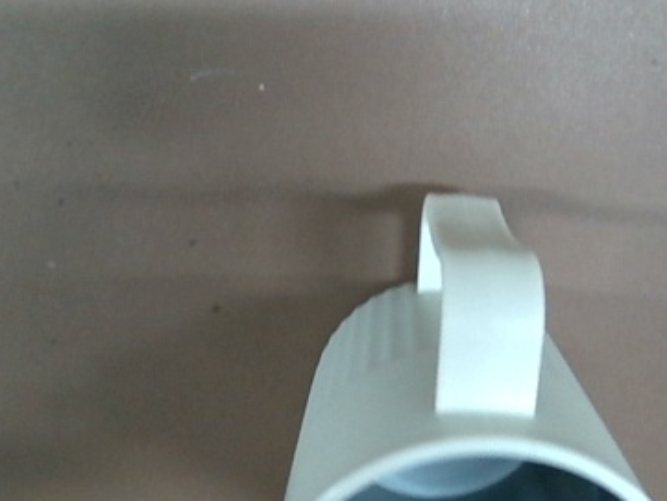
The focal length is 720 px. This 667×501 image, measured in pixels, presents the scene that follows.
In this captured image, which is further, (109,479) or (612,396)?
(109,479)

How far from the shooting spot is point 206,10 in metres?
0.186

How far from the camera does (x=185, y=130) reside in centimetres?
19.5

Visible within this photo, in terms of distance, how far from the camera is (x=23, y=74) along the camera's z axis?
0.639ft

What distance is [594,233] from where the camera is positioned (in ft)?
0.637

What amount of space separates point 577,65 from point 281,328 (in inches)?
4.27

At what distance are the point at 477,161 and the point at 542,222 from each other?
0.082 feet

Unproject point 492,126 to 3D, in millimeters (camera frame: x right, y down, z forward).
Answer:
(42, -33, 188)

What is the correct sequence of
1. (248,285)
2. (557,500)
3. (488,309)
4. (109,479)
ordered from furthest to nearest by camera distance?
(109,479) > (248,285) > (557,500) > (488,309)

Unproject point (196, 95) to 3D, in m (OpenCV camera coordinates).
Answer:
(-0.035, -0.040, 0.193)

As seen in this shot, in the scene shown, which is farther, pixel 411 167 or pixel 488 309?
pixel 411 167

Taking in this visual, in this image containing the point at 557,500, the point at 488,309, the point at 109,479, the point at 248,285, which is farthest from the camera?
the point at 109,479

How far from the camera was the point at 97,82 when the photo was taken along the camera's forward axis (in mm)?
194

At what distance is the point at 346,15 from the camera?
0.184m

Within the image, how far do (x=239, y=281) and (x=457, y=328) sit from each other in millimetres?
102

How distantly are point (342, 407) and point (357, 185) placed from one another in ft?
0.239

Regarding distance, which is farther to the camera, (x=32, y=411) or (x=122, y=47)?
(x=32, y=411)

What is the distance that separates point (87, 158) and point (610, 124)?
5.52 inches

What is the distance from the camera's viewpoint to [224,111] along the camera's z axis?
19.3cm

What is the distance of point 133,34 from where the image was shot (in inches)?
7.46

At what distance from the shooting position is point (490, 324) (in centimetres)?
11.6

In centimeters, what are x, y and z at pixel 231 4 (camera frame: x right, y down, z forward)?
(-2.5, -6.1, 18.5)
